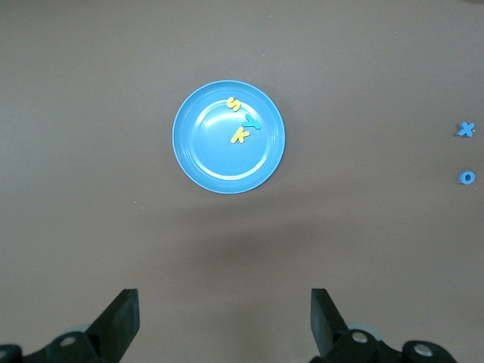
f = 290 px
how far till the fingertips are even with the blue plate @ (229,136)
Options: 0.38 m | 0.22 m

0.38 m

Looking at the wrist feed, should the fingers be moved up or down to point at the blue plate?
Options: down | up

up

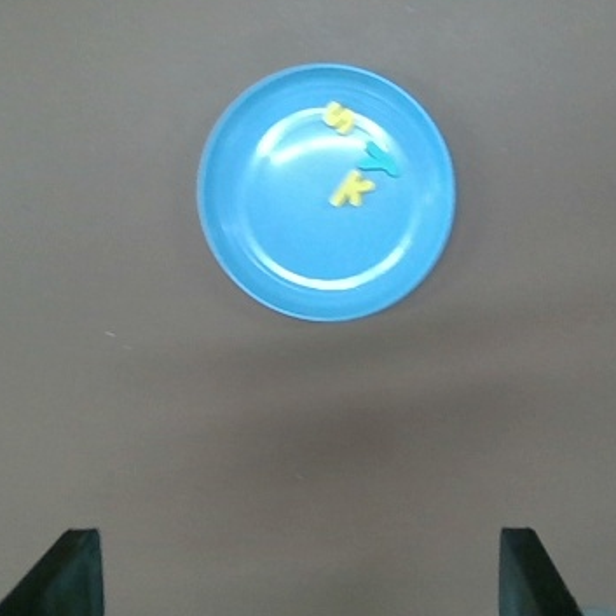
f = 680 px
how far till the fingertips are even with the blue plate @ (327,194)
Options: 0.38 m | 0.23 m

0.38 m

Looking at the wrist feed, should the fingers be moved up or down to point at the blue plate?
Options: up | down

up

